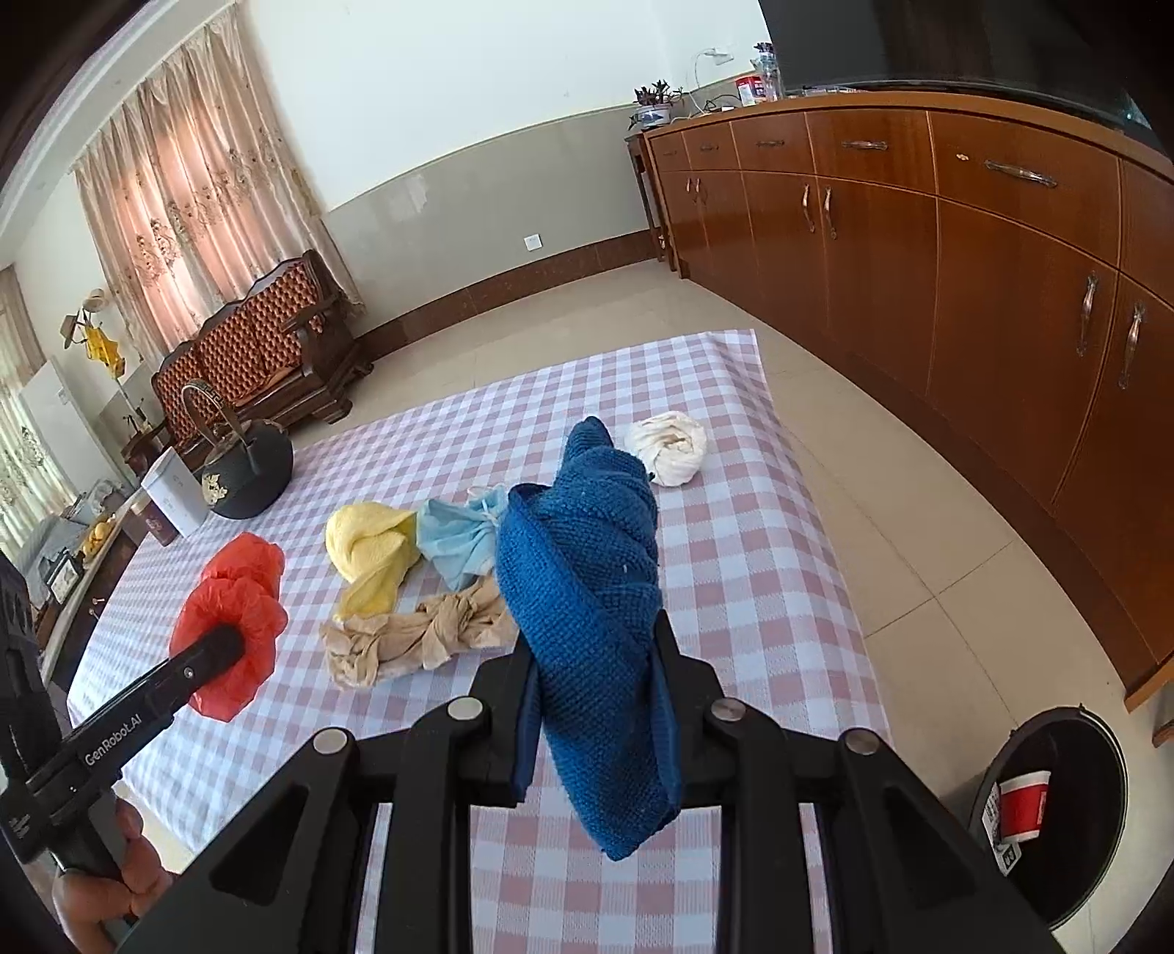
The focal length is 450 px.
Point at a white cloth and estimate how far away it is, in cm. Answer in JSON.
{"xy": [672, 445], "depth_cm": 27.9}
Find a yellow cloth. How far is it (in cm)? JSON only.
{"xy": [375, 551], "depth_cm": 24.7}
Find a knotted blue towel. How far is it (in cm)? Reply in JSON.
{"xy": [588, 588], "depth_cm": 10.3}
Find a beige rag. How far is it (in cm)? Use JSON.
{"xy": [419, 635], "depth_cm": 21.4}
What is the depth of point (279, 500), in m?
0.46
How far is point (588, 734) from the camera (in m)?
0.09
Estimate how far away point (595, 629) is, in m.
0.10
